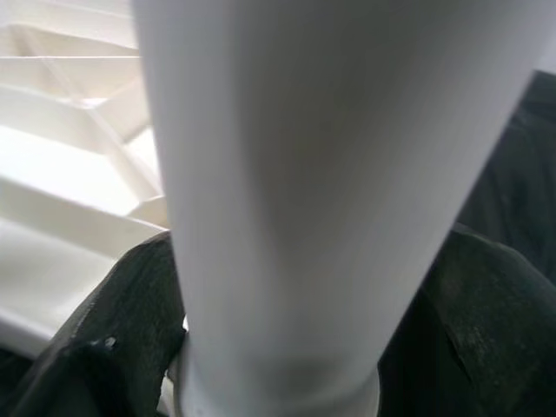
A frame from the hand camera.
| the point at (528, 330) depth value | 6cm |
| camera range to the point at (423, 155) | 5cm |
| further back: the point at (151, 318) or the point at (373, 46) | the point at (151, 318) |
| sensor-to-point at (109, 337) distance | 6cm |
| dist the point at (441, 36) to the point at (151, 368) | 7cm |
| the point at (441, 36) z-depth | 4cm |
